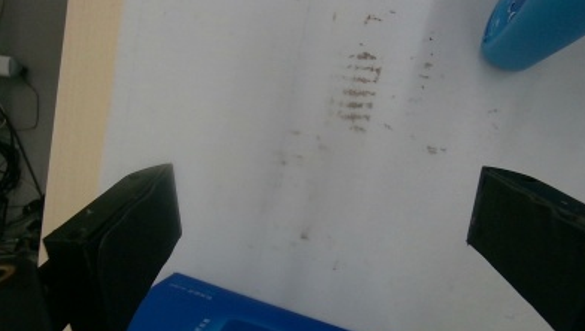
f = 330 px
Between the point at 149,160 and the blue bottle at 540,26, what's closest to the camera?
I'd say the blue bottle at 540,26.

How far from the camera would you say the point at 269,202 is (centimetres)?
Estimated at 32.6 cm.

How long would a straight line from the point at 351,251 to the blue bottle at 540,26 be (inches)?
Estimated: 8.8 in.

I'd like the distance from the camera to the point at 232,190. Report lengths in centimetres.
About 33.3 cm.

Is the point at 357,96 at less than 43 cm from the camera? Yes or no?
Yes

